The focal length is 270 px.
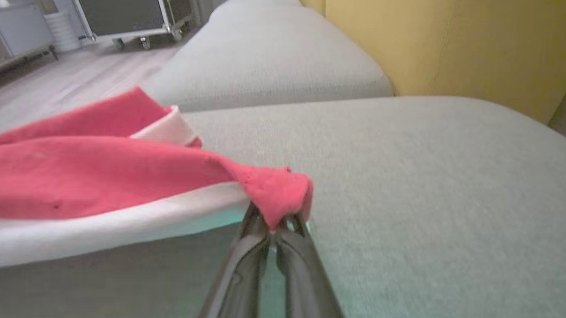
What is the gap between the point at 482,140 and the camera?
11.18 inches

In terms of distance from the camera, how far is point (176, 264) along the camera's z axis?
0.17m

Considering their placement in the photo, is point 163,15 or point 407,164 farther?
point 163,15

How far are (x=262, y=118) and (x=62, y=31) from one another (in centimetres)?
324.2

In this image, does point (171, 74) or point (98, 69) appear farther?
point (98, 69)

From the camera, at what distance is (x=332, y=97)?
0.54 meters

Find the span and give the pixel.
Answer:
[87, 231]

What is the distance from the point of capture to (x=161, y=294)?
15.4 cm

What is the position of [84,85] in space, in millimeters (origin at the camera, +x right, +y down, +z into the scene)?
(-1310, -487, 1694)

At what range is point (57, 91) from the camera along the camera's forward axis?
1.64 meters

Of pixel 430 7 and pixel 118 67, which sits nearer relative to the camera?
pixel 430 7

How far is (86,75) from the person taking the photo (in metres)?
1.87

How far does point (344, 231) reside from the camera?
18.8 cm

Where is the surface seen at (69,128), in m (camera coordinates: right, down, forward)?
(-0.162, -0.023, 0.192)

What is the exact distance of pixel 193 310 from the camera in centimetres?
14.6

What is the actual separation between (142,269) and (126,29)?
2.66 meters

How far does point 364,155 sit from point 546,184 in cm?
15.3

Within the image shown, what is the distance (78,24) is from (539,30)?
3.85 m
